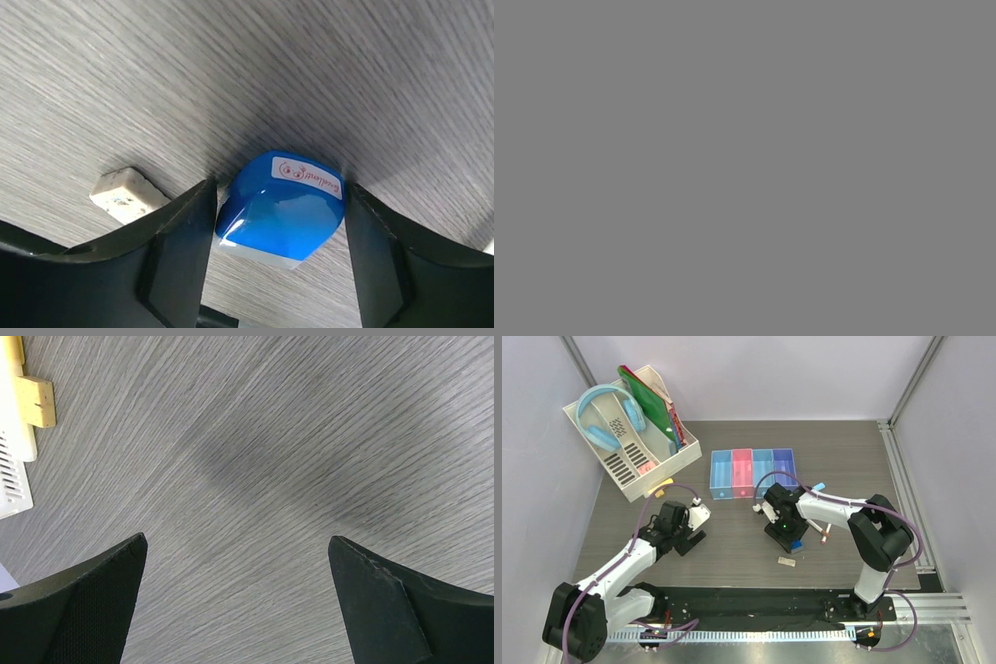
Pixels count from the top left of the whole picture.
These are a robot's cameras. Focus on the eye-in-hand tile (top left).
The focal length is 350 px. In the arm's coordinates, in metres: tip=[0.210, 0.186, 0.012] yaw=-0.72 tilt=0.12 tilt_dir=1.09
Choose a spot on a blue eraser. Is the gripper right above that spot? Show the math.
Blue eraser: pixel (280, 217)
Where the gripper would land: (278, 185)
Error right in the picture ≈ 0.001 m
Error up in the picture ≈ 0.005 m (measured parallel to the ground, though from here the point appears below the landing spot)
Picture right, in the arm's axes = (cos(yaw), sin(yaw)) = (cos(-0.72), sin(-0.72)) = (0.752, -0.659)
Picture up, in the arm's axes = (-sin(yaw), cos(yaw)) = (0.659, 0.752)
Move = error right * picture right + error up * picture up = 0.001 * (0.752, -0.659) + 0.005 * (0.659, 0.752) = (0.004, 0.003) m
Target = tip + move = (0.210, 0.186) + (0.004, 0.003) = (0.214, 0.189) m
Length of the move = sqrt(0.004^2 + 0.003^2) = 0.005 m
Lined up (within 0.02 m)? 0.005 < 0.02, so yes
